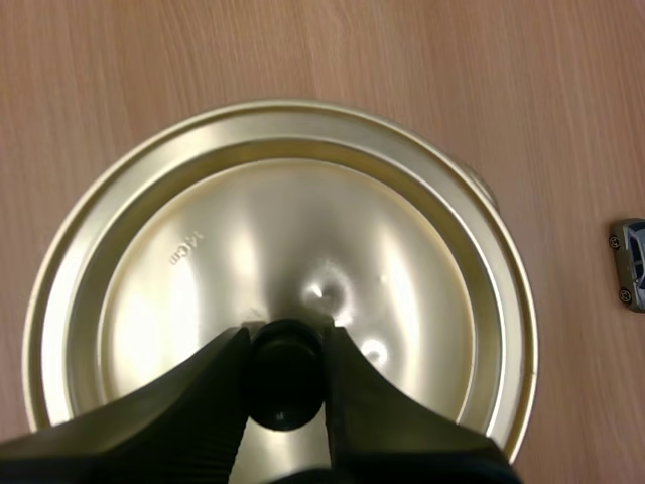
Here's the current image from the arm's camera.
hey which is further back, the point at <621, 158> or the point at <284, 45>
The farther one is the point at <621, 158>.

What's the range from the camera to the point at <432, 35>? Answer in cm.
27.8 cm, roughly.

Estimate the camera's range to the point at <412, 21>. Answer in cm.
27.6 cm.

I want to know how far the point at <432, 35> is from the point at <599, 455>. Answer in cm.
I get 32.1 cm.

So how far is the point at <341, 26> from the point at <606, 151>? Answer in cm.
About 22.1 cm, straight-line.

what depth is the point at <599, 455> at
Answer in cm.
27.5 cm from the camera.

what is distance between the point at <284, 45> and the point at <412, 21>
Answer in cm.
That's roughly 9.4 cm.

